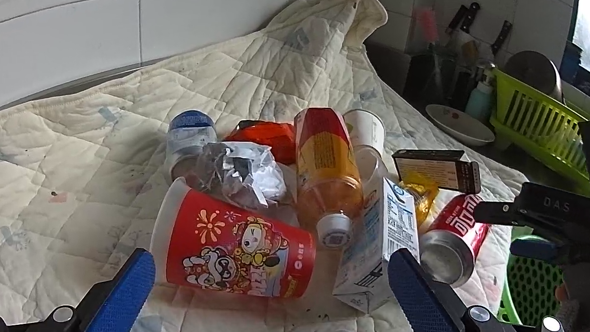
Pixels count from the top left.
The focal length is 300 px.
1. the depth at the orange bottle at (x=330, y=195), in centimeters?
26.2 cm
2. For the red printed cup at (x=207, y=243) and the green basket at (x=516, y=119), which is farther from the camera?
the green basket
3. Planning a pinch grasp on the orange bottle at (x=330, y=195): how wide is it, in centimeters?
5.9 cm
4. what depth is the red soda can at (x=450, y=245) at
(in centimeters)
22.1 cm
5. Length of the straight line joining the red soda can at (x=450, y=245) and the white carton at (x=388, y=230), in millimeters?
71 mm
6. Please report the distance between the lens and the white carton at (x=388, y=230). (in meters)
0.212 m
